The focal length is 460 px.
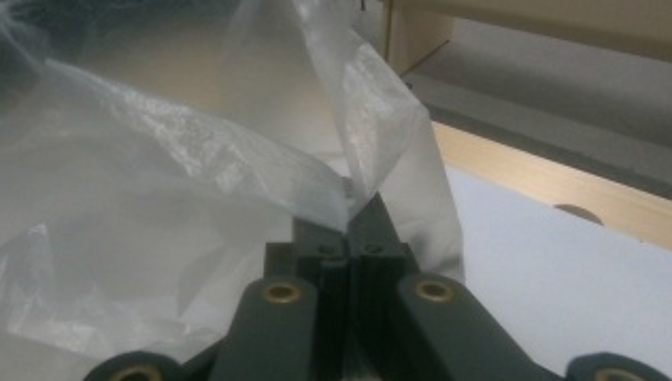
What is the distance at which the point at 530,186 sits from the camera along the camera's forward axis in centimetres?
49.0

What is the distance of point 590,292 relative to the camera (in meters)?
0.366

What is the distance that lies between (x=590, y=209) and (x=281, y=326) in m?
0.474

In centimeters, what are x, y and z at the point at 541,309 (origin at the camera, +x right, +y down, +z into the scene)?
(14.8, 8.6, 35.2)

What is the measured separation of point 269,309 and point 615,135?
2001mm

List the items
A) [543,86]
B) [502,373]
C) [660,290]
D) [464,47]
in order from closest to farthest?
[502,373]
[660,290]
[543,86]
[464,47]

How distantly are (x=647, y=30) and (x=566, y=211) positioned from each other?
1282 mm

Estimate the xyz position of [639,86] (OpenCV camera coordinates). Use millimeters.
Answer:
(1254, -436, 2044)

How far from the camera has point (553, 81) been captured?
2.066 metres

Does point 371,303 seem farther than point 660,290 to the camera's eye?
No

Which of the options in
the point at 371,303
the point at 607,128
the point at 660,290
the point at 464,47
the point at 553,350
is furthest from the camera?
the point at 464,47

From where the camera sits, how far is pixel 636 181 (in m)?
1.577

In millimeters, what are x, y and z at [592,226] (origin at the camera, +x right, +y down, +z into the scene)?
(219, 31, 420)

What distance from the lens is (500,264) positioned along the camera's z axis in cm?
38.2

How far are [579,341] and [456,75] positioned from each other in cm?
189.2

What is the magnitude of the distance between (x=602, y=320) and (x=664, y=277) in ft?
0.244

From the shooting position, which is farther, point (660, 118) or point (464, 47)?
point (464, 47)

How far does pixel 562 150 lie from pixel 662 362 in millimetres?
1505

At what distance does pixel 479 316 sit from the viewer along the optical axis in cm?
6.7

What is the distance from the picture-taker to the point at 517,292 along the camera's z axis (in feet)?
1.189

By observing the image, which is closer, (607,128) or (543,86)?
(607,128)

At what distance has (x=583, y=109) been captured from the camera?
1.904 m

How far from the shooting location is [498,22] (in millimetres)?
1639
